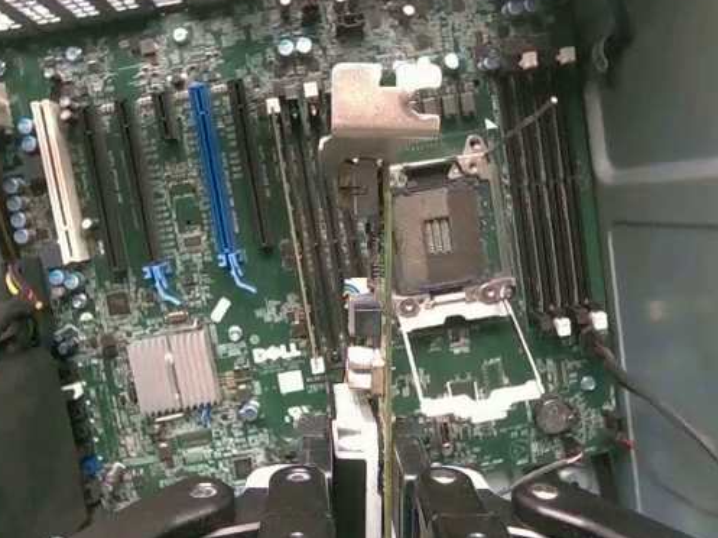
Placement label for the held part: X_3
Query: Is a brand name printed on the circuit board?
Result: Yes, a brand name is printed in white on the board.
Query: Who's farther from the camera here, the surface at column 702, row 383 or the open processor socket near column 441, row 248?
Result: Probably the open processor socket near column 441, row 248.
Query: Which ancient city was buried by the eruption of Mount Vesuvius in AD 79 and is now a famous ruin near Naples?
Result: Pompeii was buried by the eruption of Mount Vesuvius in AD 79.
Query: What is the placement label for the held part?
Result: X_3
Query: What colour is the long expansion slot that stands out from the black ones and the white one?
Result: That expansion slot is blue.
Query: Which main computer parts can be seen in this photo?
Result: Motherboard, processor socket, heatsink, memory slots, expansion slots, coin cell battery
Query: Estimate how far from the lens the surface at column 283, row 317 is. Measure in millimeters.
Result: Looks like 318 mm.
